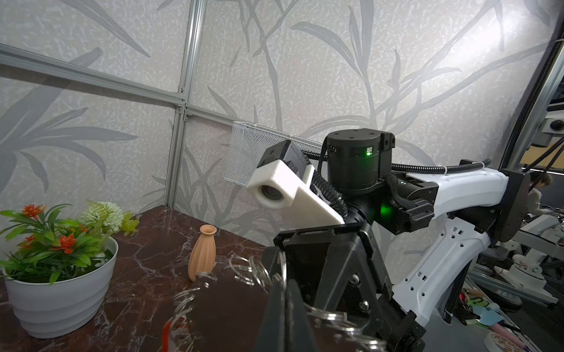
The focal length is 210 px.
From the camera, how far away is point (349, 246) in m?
0.152

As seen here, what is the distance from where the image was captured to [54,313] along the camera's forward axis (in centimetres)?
31.7

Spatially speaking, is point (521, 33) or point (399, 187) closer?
point (399, 187)

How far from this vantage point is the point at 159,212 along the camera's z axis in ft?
2.473

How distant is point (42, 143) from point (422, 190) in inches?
28.23

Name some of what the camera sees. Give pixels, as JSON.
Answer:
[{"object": "band", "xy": [227, 311]}]

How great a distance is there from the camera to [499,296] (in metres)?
1.078

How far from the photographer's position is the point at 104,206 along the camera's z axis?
0.350 m

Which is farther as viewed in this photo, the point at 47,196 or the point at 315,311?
the point at 47,196

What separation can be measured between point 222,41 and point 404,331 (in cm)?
88.9

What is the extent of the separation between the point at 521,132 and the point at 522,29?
0.826 ft

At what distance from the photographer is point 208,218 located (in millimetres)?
837

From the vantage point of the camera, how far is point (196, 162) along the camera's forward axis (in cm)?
81.5

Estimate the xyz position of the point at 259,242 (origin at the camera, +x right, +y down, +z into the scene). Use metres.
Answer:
(-0.085, 0.240, 0.796)

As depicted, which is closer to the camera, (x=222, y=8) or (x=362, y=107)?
(x=362, y=107)

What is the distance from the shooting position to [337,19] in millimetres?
630

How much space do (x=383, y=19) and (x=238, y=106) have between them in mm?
515

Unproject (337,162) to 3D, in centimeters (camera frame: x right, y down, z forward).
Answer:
(6.1, -1.3, 22.6)
